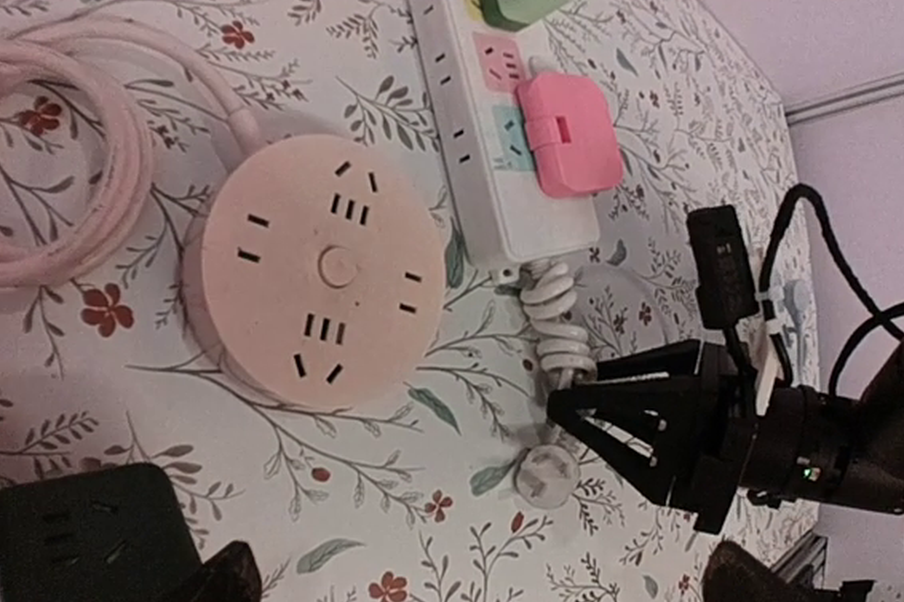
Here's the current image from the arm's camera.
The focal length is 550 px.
**From the camera's view, which way should the round pink socket near 317,267 not be slid if it is meant to get closer to the pink cube socket near 569,128 sideways: left or right?**
Left

**To guard the round pink socket near 317,267 against a sideways collision with the pink cube socket near 569,128, on which side of the round pink socket near 317,267 should a bumper go, left or right?**
Right

**Suppose the gripper picks items starting from the bottom of the frame and working up. Which of the pink cube socket near 569,128 or the round pink socket near 317,267 does it pick second?**
The pink cube socket

**Reading the photo as a north-up map, which of the pink cube socket near 569,128 or the round pink socket near 317,267 would you reach first when walking in from its northern edge?**
The pink cube socket

